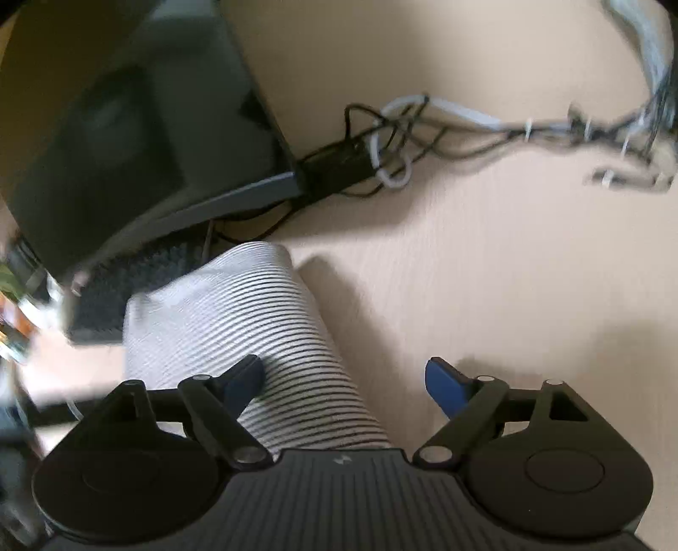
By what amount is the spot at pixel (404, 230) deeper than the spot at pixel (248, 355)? 0.13 meters
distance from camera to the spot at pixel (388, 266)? 0.26 meters
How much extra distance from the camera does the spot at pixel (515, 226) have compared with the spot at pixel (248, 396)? 0.11 meters
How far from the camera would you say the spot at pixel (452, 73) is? 0.27 meters
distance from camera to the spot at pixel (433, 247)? 0.25 meters
